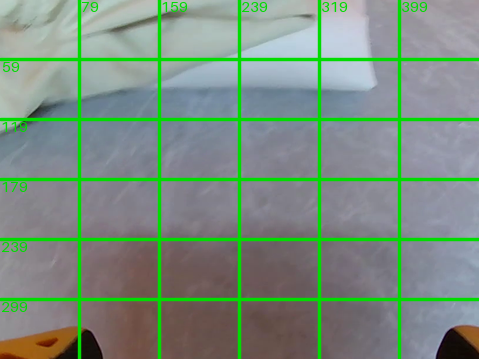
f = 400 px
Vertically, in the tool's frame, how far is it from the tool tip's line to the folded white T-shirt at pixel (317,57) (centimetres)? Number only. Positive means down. -3.2
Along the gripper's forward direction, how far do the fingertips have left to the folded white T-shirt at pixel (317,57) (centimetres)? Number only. 15.1
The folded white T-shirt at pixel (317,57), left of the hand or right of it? right
